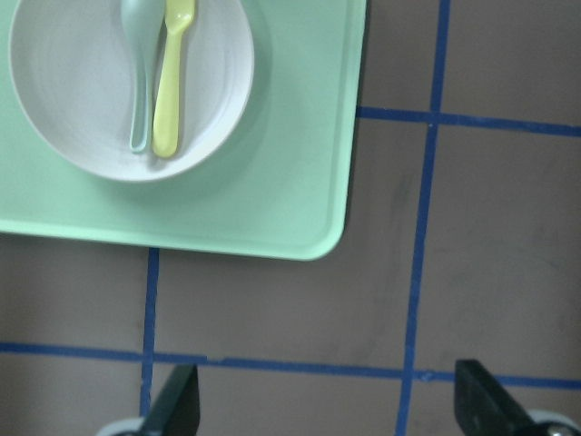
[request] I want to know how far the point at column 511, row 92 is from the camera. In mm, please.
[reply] About 383 mm
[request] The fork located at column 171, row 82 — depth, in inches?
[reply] About 14.2 in
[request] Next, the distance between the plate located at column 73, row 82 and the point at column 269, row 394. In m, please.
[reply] About 0.333 m
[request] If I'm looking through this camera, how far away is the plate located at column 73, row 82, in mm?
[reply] About 366 mm
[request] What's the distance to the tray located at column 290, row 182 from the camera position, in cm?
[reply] About 38.1 cm
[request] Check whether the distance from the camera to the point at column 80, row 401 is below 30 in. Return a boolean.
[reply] True
